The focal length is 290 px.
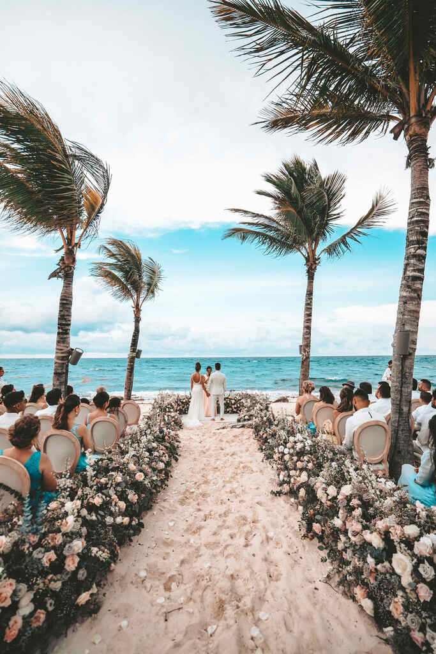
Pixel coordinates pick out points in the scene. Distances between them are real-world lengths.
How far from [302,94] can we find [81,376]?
4800 centimetres

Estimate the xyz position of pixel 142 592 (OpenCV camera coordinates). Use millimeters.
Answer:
(-690, 2431, 2613)

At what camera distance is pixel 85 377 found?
44.2 m

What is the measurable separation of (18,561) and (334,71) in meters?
6.81

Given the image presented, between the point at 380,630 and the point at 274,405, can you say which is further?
the point at 274,405

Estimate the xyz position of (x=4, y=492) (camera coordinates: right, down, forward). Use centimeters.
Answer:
(-171, 132, 229)

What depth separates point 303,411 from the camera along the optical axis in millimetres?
6148

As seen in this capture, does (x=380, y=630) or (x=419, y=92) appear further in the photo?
(x=419, y=92)

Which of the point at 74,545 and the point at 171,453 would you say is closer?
the point at 74,545

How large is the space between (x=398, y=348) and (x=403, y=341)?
0.42 ft

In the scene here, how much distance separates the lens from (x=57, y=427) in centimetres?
350

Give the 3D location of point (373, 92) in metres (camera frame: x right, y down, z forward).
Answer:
(2.51, -3.80, 4.62)

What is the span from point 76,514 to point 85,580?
1.65 feet

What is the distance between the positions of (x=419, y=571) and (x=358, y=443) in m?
1.98

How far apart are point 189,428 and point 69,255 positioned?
19.6 feet

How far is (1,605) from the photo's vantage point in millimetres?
1620

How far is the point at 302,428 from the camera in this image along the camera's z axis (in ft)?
16.4

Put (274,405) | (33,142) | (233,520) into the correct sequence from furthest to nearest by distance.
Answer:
(274,405) > (33,142) > (233,520)

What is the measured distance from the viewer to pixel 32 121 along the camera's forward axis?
5.16 m

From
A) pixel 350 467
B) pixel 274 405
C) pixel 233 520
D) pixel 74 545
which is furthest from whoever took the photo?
pixel 274 405

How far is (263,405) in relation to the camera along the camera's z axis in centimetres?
794

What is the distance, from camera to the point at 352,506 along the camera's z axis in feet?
8.86

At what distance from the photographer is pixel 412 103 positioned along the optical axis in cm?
410
